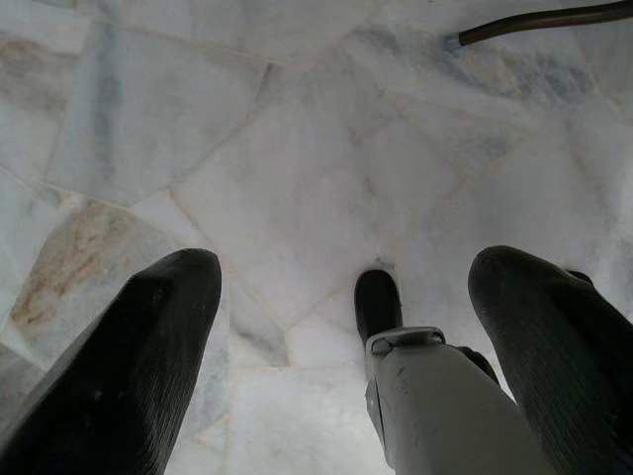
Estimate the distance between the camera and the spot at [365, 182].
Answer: It's about 26.5 in away.
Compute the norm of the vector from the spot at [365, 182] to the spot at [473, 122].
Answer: The distance is about 8.0 in.
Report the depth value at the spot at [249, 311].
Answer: 26.8 in from the camera.
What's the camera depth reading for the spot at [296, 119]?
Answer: Roughly 27.0 in.
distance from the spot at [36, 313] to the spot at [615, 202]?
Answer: Somewhere around 39.7 in.
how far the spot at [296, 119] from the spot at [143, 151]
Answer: Close to 10.9 in.
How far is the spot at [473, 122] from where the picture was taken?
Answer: Somewhere near 26.1 in.
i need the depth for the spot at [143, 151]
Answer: Approximately 27.8 in.
